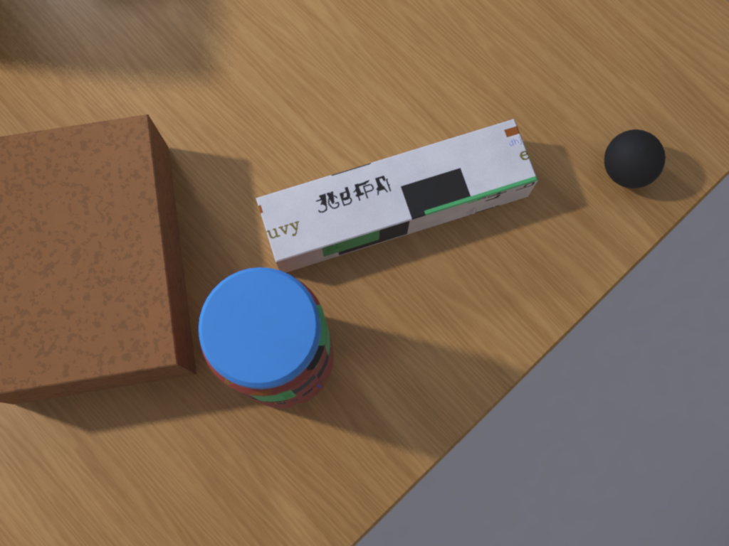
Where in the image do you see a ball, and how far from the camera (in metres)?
(634, 158), 0.566 metres

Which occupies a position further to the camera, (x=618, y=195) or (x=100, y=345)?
(x=618, y=195)

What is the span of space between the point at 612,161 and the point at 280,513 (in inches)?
12.54

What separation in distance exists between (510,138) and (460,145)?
0.108 feet

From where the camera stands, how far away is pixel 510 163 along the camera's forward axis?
0.566 meters

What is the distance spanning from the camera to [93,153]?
0.542 metres

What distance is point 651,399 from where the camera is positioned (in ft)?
4.150

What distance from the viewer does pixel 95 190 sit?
537 millimetres

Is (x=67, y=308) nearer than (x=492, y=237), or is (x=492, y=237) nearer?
(x=67, y=308)

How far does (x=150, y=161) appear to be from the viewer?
54.1cm

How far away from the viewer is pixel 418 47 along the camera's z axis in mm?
624

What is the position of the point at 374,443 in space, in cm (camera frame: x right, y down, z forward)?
(0.7, 11.2, 56.4)

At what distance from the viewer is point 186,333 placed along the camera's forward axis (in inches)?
21.98

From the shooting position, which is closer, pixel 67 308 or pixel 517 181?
pixel 67 308

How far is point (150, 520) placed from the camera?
553 millimetres

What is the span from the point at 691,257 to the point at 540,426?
34.9cm

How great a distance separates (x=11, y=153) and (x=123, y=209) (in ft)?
0.267

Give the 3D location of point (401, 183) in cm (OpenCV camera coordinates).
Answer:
(2.4, -5.8, 56.3)
